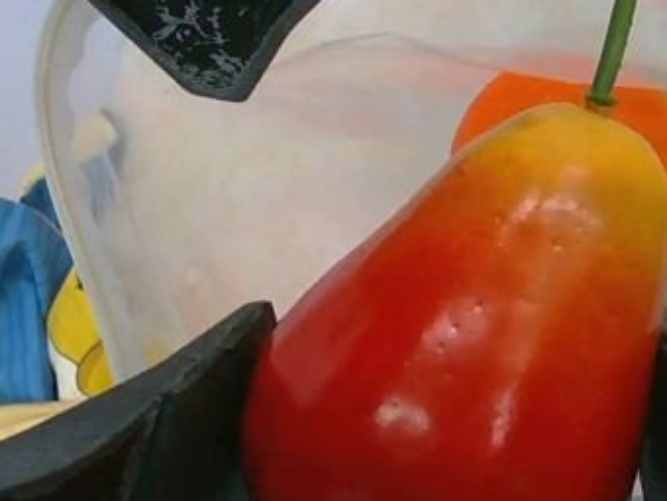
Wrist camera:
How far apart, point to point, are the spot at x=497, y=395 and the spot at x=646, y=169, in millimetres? 45 mm
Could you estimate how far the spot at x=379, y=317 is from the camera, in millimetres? 108 mm
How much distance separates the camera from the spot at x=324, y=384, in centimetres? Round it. 11 cm
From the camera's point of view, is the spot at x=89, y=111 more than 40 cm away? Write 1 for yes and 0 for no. 1
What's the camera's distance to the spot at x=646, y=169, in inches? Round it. 5 in
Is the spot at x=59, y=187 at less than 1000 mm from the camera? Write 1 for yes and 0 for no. 1
